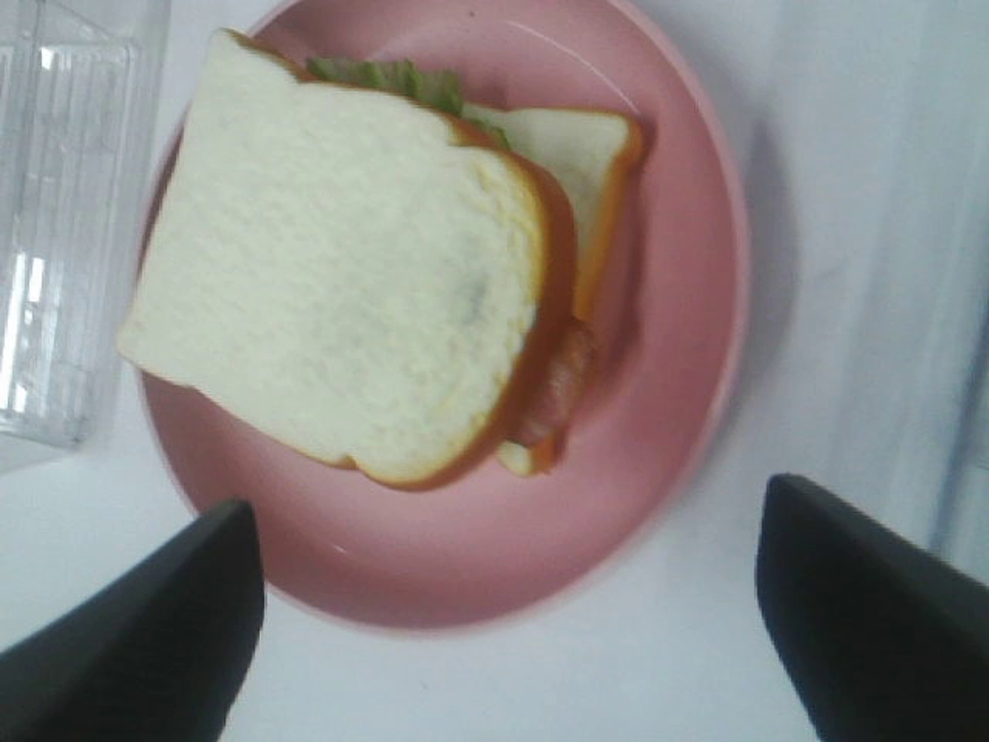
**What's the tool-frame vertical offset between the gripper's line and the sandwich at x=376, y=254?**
Up: 2.0 cm.

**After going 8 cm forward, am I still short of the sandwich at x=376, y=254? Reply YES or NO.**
YES.

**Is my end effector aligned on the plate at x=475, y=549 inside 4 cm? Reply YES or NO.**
NO.

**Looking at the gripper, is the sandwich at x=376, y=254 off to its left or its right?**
Left.

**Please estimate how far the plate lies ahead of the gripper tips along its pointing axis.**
Around 11.0 cm.

